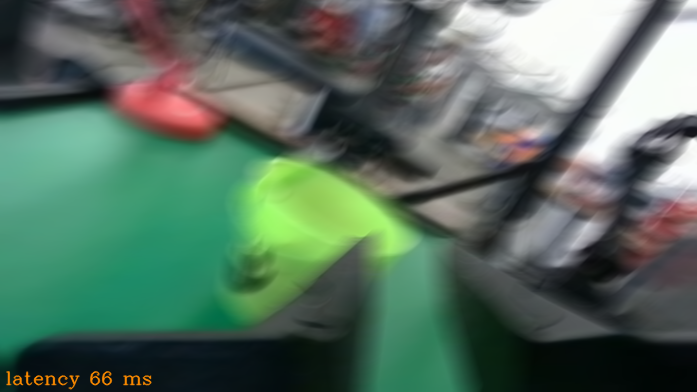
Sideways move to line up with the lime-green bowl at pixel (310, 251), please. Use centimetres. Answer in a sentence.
The TCP must translate sideways to align with the lime-green bowl at pixel (310, 251), by 5.7 centimeters left.
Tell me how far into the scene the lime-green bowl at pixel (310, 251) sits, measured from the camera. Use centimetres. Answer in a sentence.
The lime-green bowl at pixel (310, 251) lies at roughly 27.1 centimeters from the camera.
